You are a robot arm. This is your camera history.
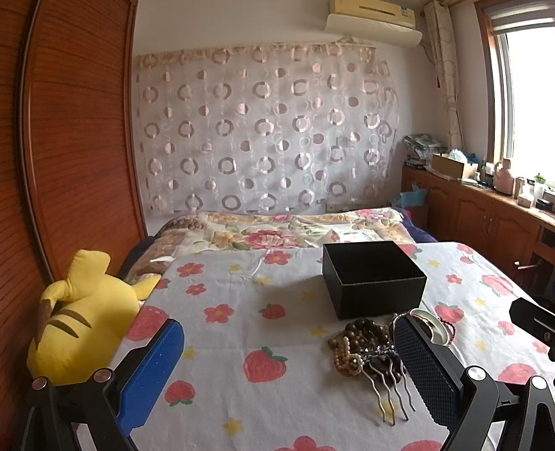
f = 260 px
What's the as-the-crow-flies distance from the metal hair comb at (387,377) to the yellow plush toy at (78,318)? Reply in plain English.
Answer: In the real scene, the metal hair comb at (387,377) and the yellow plush toy at (78,318) are separated by 61.8 centimetres, point to point.
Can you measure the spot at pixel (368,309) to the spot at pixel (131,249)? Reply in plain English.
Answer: The spot at pixel (368,309) and the spot at pixel (131,249) are 117.5 centimetres apart.
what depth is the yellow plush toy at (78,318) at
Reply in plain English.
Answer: The distance between the camera and the yellow plush toy at (78,318) comes out to 44.0 centimetres.
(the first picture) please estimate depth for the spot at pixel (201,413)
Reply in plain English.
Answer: The depth at the spot at pixel (201,413) is 19.7 centimetres.
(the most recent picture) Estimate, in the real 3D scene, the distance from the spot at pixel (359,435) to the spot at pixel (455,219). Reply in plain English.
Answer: The estimated distance from the spot at pixel (455,219) to the spot at pixel (359,435) is 181.9 centimetres.
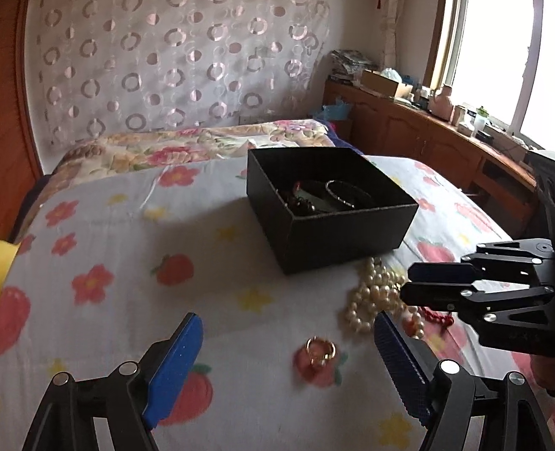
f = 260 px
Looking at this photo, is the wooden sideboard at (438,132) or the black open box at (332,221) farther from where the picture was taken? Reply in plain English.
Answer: Of the wooden sideboard at (438,132) and the black open box at (332,221), the one farther from the camera is the wooden sideboard.
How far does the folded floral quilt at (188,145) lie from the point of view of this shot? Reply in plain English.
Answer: The camera is separated from the folded floral quilt at (188,145) by 110.1 centimetres.
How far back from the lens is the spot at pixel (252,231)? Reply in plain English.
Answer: The image puts the spot at pixel (252,231) at a depth of 24.7 centimetres.
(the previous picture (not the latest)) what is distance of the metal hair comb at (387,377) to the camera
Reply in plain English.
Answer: Measured from the camera, the metal hair comb at (387,377) is 22.5 centimetres away.
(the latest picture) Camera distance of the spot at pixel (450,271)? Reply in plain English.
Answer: Along the camera's viewing axis, the spot at pixel (450,271) is 16.2 centimetres out.
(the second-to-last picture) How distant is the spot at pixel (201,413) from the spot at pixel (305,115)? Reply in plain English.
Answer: A string stretched from the spot at pixel (305,115) to the spot at pixel (201,413) would measure 214.6 centimetres.
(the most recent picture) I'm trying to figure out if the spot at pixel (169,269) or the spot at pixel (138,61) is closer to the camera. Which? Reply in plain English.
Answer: Of the spot at pixel (169,269) and the spot at pixel (138,61), the camera is closer to the spot at pixel (169,269).
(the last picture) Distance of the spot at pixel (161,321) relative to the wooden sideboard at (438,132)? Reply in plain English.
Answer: Measured point to point, the wooden sideboard at (438,132) and the spot at pixel (161,321) are 155.3 centimetres apart.
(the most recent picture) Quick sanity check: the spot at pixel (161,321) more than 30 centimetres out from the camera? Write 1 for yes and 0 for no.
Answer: 0
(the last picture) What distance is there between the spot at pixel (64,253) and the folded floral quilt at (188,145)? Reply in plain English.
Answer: distance from the spot at pixel (64,253) to the folded floral quilt at (188,145) is roughly 100.2 centimetres
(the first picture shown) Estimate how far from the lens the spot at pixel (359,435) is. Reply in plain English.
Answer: From the look of it, the spot at pixel (359,435) is 16.6 centimetres from the camera.
